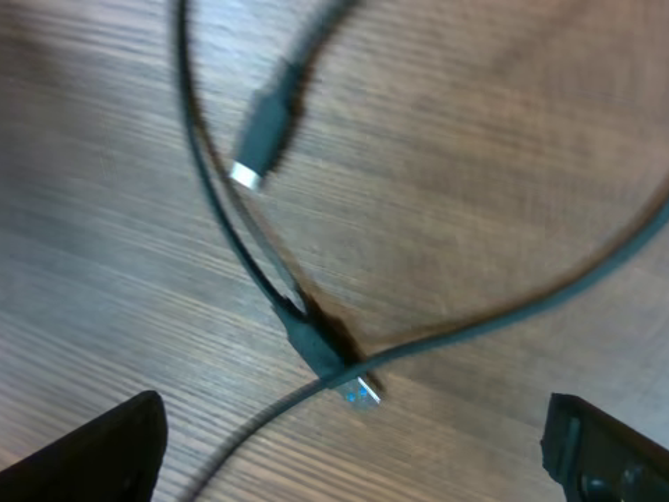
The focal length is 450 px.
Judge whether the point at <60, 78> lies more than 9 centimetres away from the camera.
Yes
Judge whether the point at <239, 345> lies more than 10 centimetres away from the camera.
Yes
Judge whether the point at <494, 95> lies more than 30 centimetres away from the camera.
No
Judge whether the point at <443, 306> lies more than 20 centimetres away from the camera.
No
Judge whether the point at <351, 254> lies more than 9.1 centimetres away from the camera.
Yes
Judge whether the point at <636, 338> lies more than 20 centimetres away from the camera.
No
